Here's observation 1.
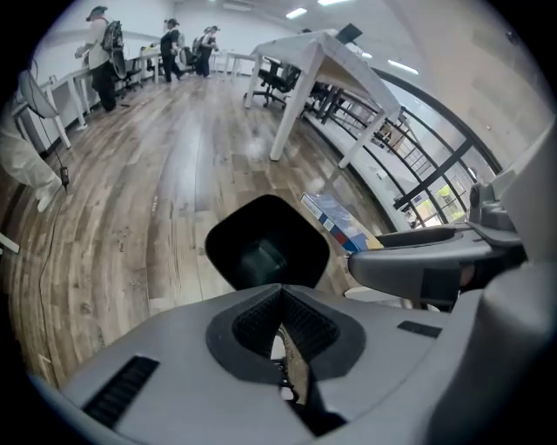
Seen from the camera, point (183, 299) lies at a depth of 13 inches.
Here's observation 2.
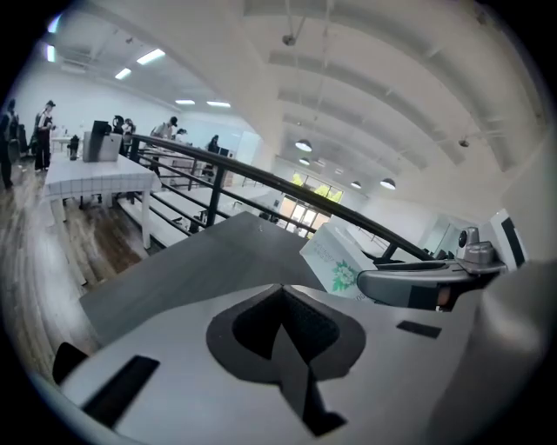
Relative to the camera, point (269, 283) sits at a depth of 14 inches.
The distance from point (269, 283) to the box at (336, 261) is 10 inches.
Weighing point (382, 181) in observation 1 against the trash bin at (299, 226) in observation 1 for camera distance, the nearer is the trash bin at (299, 226) in observation 1.
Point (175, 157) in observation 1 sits 23 inches from the camera.
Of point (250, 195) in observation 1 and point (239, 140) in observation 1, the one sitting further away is point (239, 140) in observation 1.
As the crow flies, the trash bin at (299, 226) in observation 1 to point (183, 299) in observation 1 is 17 inches.
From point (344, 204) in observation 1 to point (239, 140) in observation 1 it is 34 inches.
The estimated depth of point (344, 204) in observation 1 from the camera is 33 inches.
